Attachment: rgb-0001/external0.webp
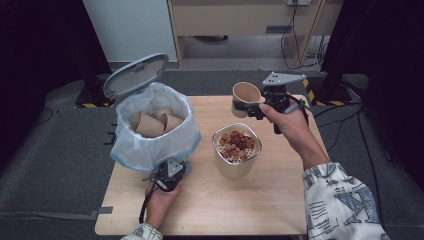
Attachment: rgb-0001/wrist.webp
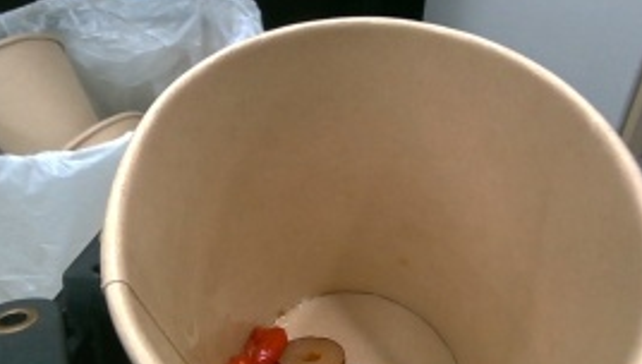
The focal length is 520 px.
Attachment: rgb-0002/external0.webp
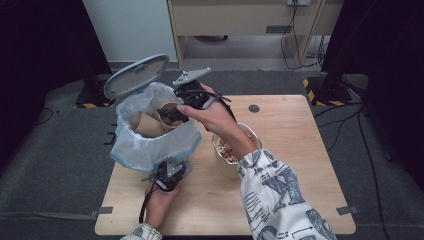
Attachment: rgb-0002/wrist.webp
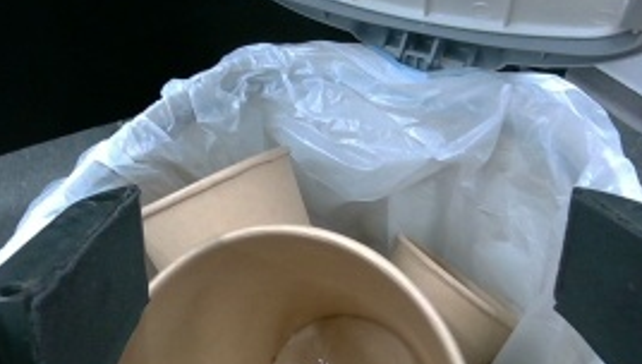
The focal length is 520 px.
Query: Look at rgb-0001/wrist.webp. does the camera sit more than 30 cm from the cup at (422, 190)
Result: No.
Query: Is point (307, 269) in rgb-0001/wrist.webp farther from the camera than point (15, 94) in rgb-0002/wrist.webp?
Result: No.
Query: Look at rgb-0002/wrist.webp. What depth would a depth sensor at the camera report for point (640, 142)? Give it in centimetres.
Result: About 149.1 cm.
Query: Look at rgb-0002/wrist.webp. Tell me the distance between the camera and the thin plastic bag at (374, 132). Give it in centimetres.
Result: About 23.5 cm.
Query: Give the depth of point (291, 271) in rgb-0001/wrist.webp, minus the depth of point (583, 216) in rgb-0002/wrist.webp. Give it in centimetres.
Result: 6.9 cm.
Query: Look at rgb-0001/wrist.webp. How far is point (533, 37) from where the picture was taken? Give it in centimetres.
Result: About 155.0 cm.
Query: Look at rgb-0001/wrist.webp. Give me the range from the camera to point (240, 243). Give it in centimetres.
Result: About 12.3 cm.
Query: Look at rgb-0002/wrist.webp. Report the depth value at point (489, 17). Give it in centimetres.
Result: About 20.9 cm.
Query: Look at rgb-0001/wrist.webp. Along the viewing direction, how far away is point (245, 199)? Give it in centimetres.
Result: About 11.6 cm.
